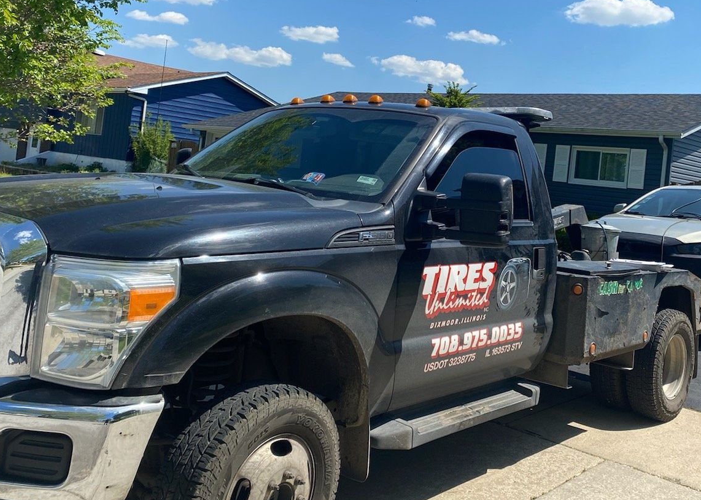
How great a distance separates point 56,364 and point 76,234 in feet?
1.48

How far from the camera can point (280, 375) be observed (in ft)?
11.3

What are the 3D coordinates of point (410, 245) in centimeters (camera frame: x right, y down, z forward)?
(28, -2, 349)

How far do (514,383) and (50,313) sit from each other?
293 cm

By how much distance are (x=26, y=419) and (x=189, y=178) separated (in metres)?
1.74

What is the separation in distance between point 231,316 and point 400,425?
125 centimetres

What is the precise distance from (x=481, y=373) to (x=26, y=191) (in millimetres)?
2466

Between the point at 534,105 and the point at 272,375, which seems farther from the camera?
the point at 534,105

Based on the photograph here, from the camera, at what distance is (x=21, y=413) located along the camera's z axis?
242 cm

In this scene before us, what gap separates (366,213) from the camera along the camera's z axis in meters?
3.34

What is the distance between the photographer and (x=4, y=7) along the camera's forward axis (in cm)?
949

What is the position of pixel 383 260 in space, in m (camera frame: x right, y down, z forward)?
(0.15, 0.05, 3.35)

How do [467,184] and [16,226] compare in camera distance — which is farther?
[467,184]

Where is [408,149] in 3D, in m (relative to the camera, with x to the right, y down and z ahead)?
(0.29, -0.51, 3.79)

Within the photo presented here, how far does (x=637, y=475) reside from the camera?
4.60 m

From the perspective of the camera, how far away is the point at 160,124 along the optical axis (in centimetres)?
2672

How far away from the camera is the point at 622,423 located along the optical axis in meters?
5.62

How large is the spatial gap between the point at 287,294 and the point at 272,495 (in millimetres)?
786

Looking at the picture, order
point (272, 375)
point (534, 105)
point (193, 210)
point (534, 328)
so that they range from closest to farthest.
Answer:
point (193, 210) < point (272, 375) < point (534, 328) < point (534, 105)

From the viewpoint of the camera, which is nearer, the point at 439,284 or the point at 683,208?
the point at 439,284

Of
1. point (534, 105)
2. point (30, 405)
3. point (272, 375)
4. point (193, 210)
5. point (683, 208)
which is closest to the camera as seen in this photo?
point (30, 405)

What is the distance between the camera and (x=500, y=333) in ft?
13.4

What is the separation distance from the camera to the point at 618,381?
557cm
